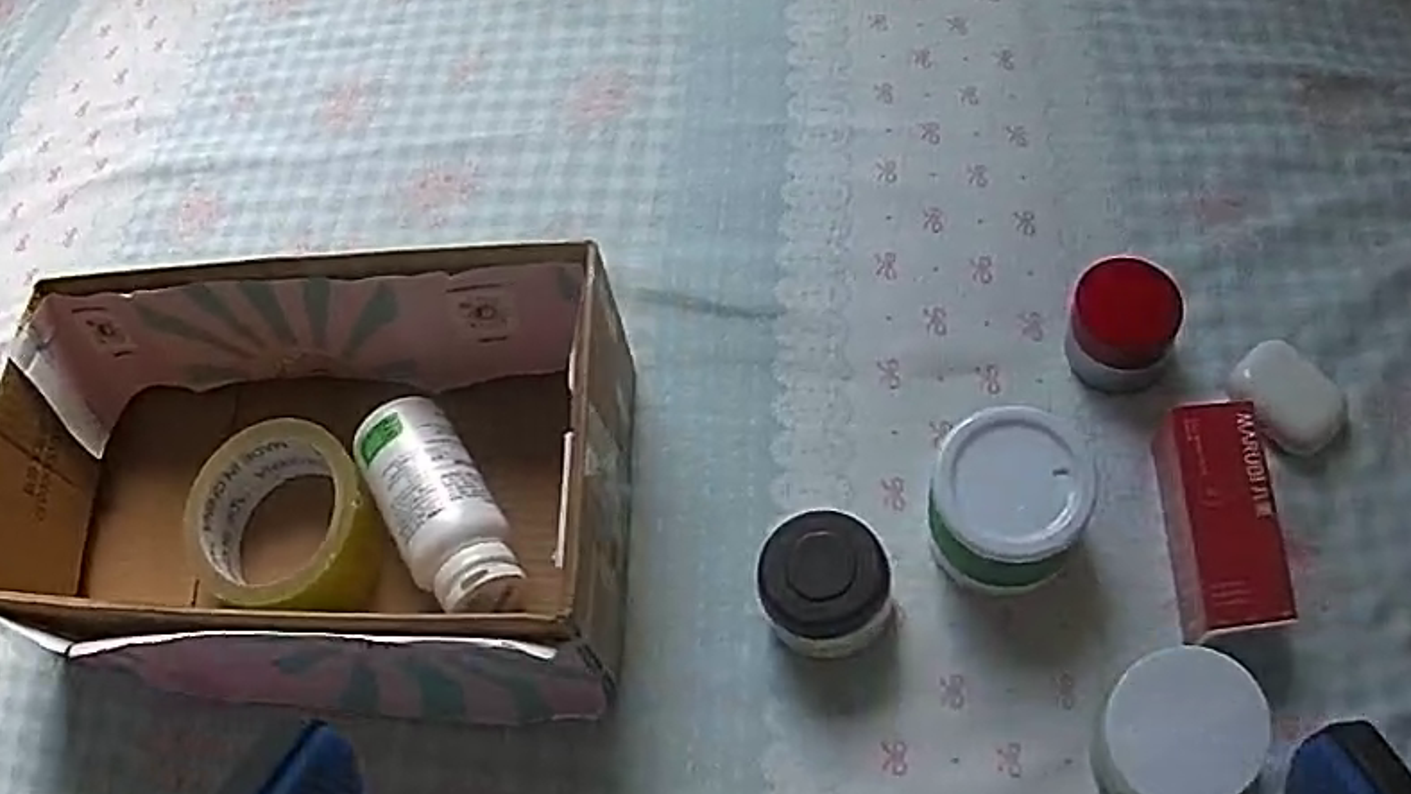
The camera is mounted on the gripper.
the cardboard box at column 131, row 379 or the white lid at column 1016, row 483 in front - The white lid
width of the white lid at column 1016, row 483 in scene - 0.07 m
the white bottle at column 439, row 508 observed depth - 0.45 m
